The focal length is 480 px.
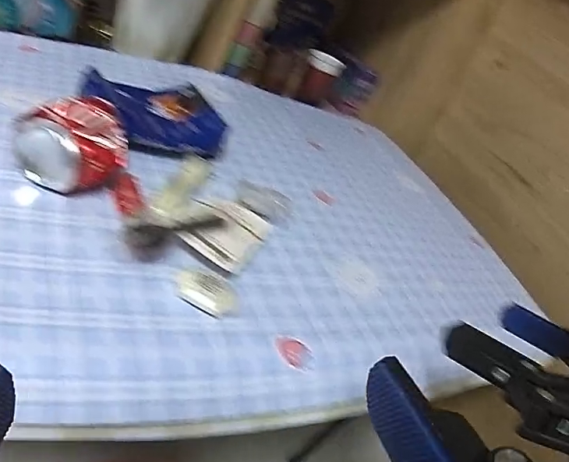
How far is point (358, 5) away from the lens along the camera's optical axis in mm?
1112

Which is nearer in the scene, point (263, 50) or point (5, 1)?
point (5, 1)

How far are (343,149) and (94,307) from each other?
1.874ft

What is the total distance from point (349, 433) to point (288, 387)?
73.3 centimetres

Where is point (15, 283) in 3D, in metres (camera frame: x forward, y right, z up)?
(0.277, -0.174, -0.036)

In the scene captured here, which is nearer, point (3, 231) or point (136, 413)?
point (136, 413)

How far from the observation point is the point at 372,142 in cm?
90.8

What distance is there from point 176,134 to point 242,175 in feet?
0.292

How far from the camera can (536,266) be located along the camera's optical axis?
811mm

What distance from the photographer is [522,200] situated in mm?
853

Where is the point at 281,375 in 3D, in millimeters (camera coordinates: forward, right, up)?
(339, 0, -105)

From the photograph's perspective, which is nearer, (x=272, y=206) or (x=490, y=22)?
(x=272, y=206)

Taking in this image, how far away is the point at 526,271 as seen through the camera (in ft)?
2.715

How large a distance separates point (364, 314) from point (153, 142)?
10.54 inches

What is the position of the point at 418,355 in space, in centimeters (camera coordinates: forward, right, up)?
(43.6, 13.1, -11.6)

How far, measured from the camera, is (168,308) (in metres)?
0.331

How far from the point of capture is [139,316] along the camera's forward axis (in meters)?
0.312

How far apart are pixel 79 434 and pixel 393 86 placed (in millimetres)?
955

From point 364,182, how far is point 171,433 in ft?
1.679

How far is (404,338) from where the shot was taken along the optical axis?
0.446 metres

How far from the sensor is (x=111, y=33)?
81.0cm

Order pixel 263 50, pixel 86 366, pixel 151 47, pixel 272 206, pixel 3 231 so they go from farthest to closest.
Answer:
pixel 263 50
pixel 151 47
pixel 272 206
pixel 3 231
pixel 86 366

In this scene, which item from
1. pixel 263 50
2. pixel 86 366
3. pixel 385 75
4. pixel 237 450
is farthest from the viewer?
pixel 385 75
